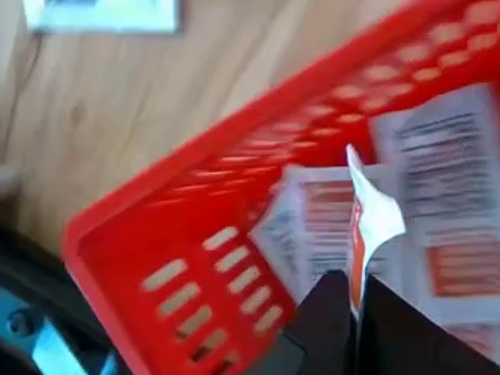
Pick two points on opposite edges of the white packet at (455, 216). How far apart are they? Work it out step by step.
Actual size: about 6.1 cm
Edge pixels: (432, 99), (477, 323)
Size in the image = sqrt((477 - 432)^2 + (323 - 99)^2) = 228 px
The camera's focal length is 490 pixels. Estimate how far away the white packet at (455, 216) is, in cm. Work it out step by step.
Distance = focal length * actual size / size in the image = 490 * 6.1 / 228 = 13.1 cm
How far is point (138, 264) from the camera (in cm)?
11.9
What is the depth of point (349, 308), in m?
0.09
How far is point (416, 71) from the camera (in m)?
0.10
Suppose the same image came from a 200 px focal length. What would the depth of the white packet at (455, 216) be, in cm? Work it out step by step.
Distance = focal length * actual size / size in the image = 200 * 6.1 / 228 = 5.4 cm
